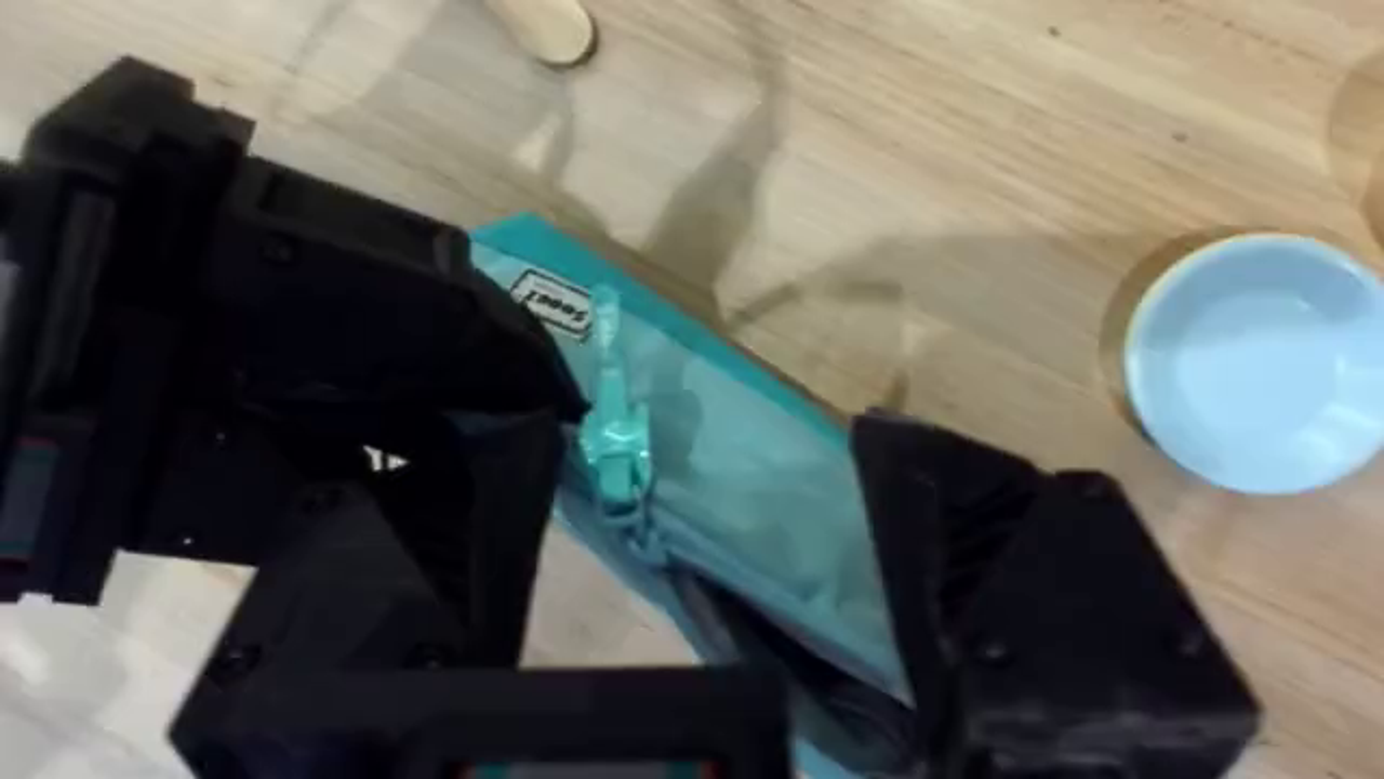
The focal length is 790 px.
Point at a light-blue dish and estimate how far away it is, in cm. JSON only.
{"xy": [1268, 355], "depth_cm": 25.0}
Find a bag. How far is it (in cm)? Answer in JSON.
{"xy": [755, 498], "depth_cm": 21.7}
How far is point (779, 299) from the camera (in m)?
0.29
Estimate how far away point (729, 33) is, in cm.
28.3
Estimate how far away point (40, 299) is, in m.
0.13
